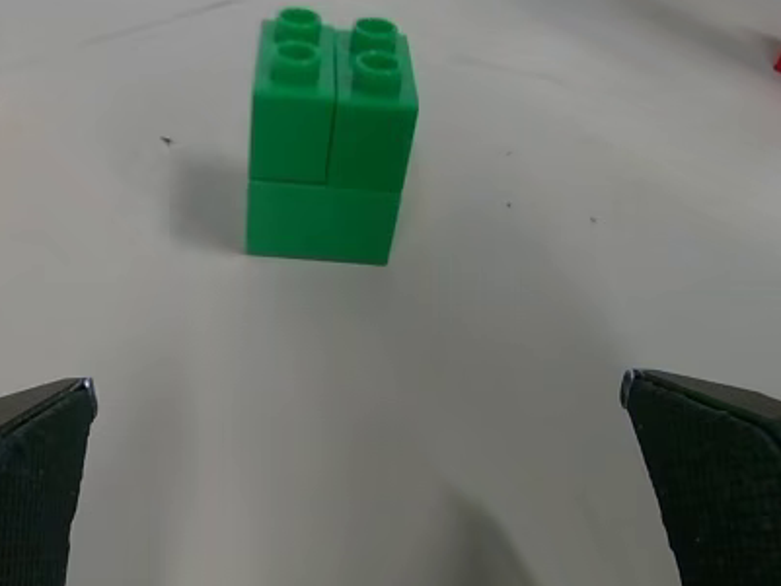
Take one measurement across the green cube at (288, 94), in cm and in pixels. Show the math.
Actual size ≈ 1.5 cm
Edges: (253, 91), (334, 98)
Size in pixels = √((334 − 253)² + (98 − 91)²) = 81 px
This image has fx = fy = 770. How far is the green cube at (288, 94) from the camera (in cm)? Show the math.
Distance = focal length × actual size ÷ size in pixels = 770 × 1.5 ÷ 81 = 14.3 cm
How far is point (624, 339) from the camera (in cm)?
16.1
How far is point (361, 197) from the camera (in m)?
0.16
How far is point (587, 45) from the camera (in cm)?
26.5
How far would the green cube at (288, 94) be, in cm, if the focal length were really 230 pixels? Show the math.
Distance = focal length × actual size ÷ size in pixels = 230 × 1.5 ÷ 81 = 4.3 cm
